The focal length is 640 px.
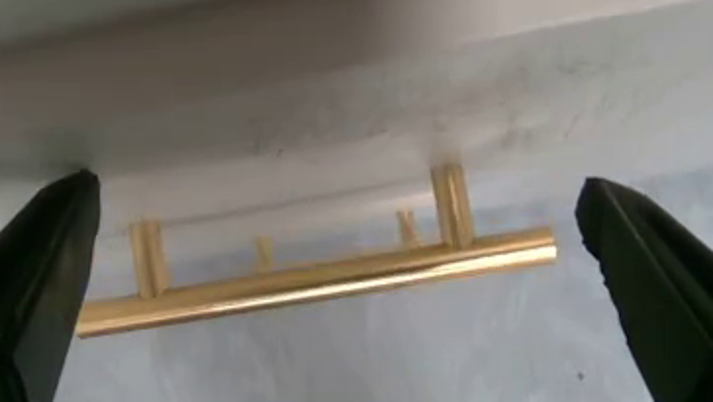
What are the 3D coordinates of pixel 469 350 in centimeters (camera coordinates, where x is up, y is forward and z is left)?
(-14.4, 62.5, -10.6)

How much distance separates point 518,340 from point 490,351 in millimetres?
28

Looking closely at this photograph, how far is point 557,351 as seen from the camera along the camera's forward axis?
0.621 metres

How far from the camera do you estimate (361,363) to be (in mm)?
619

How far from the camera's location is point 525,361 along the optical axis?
622 mm

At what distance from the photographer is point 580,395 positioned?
609 mm

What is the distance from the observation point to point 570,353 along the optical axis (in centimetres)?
62.0

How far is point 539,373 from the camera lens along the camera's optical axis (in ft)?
2.036

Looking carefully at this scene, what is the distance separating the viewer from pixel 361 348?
0.618 m

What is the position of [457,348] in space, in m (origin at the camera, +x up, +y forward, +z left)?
(-0.142, 0.626, -0.095)

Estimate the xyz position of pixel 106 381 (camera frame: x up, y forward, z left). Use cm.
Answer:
(-19.1, 65.0, 26.4)

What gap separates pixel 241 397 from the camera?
632 millimetres

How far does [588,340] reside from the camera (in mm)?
611
